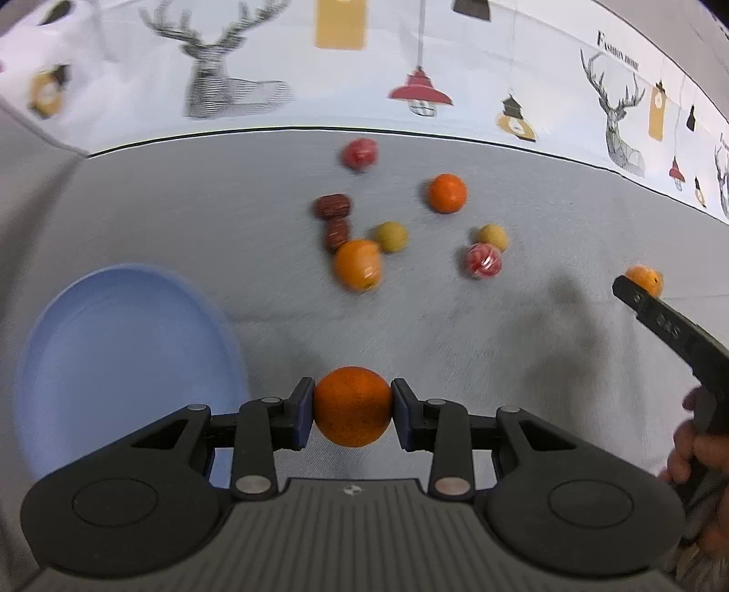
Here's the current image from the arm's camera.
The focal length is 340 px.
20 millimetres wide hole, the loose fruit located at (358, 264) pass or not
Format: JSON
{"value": false}
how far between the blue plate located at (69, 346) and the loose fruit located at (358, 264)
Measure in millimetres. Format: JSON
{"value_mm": 239}
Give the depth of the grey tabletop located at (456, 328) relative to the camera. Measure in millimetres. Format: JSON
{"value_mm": 256}
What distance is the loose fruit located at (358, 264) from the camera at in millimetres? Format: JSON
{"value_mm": 243}
